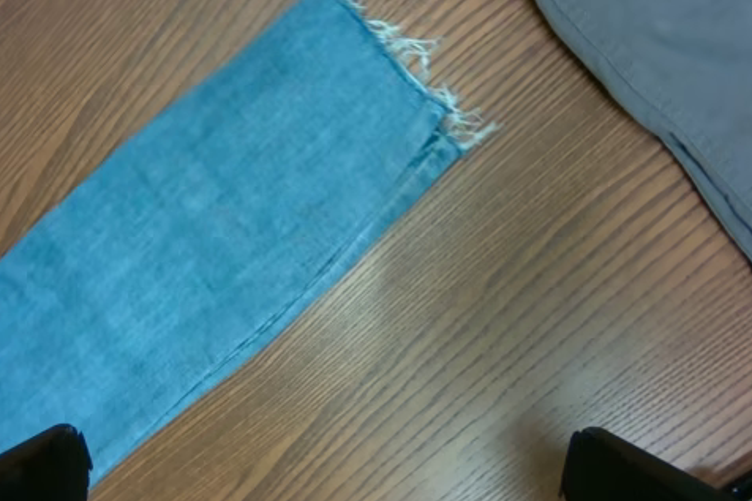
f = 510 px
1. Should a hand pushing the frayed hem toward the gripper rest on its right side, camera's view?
Yes.
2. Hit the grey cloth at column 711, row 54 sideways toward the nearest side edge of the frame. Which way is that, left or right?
Right.
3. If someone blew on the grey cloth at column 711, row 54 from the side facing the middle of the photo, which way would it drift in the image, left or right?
Right.
